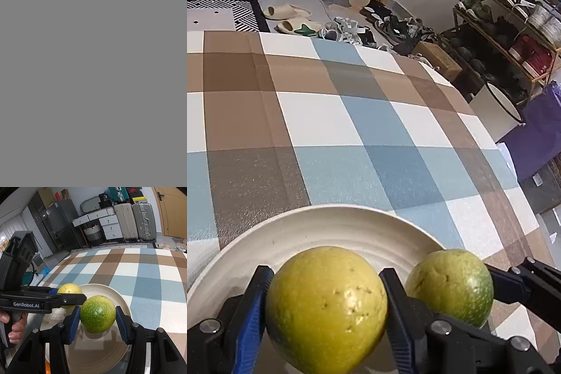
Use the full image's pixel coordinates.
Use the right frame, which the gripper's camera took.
From the viewpoint of this photo, the point at <359, 133> is 25.1 cm away.
The white plate near <287, 234> appears at a camera distance of 14.4 cm.
The scene depth at the yellow fruit near <326, 311> is 8.1 cm.
The distance from the yellow fruit near <326, 311> to the white plate near <287, 234> is 7.2 cm.
The camera is separated from the point at <317, 279> by 8.7 cm.
In this photo, of the point at <425, 150> and the point at <233, 268>, the one closer to the camera is the point at <233, 268>.
The estimated depth of the point at <307, 258> from the camera is 9.4 cm.
The Euclidean distance from the point at <425, 150> to the point at <420, 4> measures 228.5 cm.
